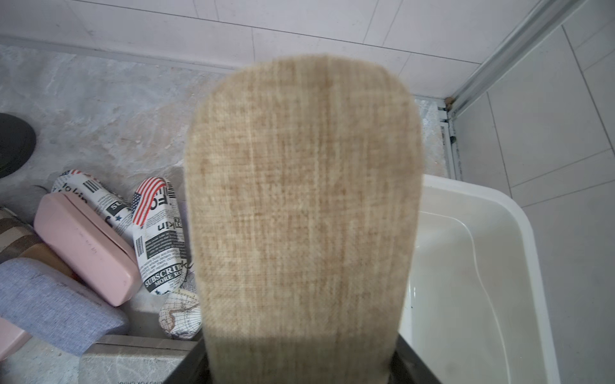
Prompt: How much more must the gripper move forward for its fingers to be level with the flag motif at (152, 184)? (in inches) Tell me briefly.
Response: It's 9.0 inches.

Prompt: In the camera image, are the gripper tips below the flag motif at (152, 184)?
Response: Yes.

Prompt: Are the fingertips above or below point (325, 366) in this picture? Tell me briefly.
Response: In the picture, the fingertips are above point (325, 366).

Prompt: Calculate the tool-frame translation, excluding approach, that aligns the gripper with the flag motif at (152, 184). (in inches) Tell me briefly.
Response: Shift 8.5 inches to the left and 1.2 inches down.

